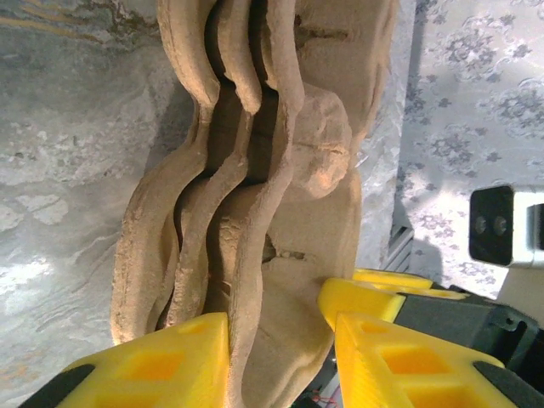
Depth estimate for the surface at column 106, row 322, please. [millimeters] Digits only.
161
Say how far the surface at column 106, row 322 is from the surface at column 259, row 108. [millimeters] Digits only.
128
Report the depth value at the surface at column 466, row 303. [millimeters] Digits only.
136
